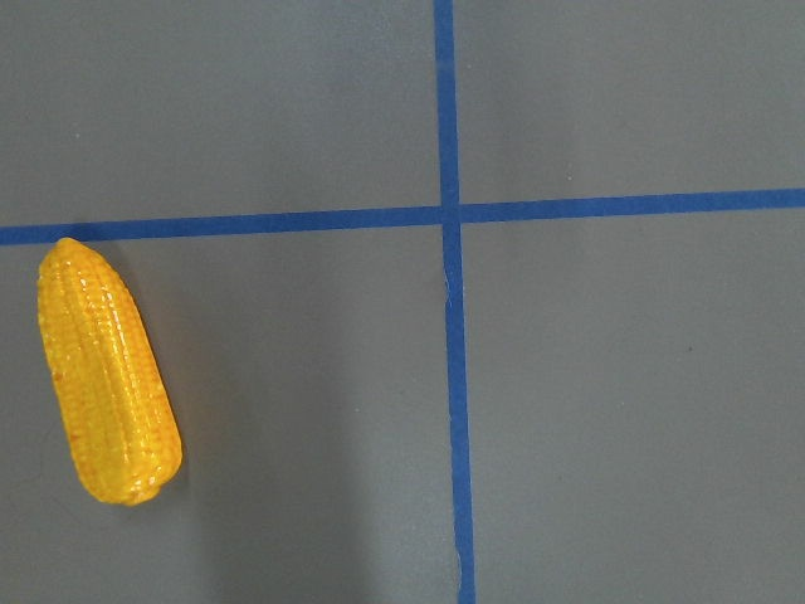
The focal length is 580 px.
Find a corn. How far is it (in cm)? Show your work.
Pixel: (121, 430)
Endpoints: (60, 239), (143, 501)
Apparent size = √((143 - 60)² + (501 - 239)²) = 275 px
True size ≈ 13.7 cm
Depth = focal length × true size / apparent size = 580 × 13.7 / 275 = 28.9 cm
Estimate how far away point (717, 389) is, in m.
0.32
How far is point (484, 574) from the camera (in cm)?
32.1
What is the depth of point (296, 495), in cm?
31.9
